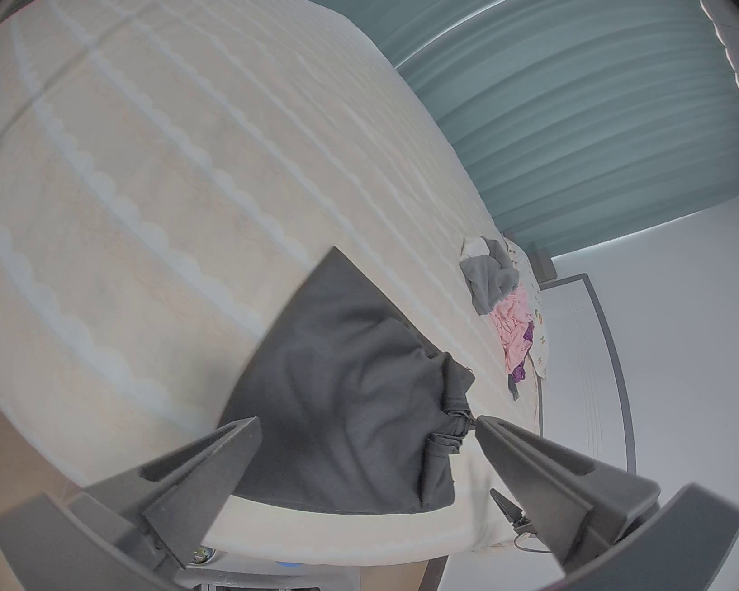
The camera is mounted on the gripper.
Question: If you stretched a string from point [545, 292] straight to point [485, 179], how long would it be, in cm? A rough figure will do. Don't use digits.
Answer: eighty-five centimetres

Question: Could you work out the distance between point [225, 154] and point [443, 203], in cm? A rough figure will do. Don't use digits.
Answer: fifty centimetres

Question: Does point [485, 326] sit beyond the 100 centimetres mark from the camera? Answer yes or no.
Answer: no

Question: Please tell me the depth of point [545, 292] as seen from the camera. Give it in cm. A rough figure will do. Don't use digits.
Answer: one hundred thirty-six centimetres

Question: distance from camera to point [332, 304], in cm? A rough figure will do. Don't use digits.
Answer: twenty centimetres

Question: Which is the closer of the two, point [225, 154] or point [397, 236]?
Answer: point [225, 154]

Question: Checking: how far is point [485, 179] from my camera right now, in cm? A rough figure will do. Don't use digits.
Answer: one hundred thirty-eight centimetres

Question: Point [443, 203] is less than 20 centimetres from camera, true? Answer yes or no.
Answer: no

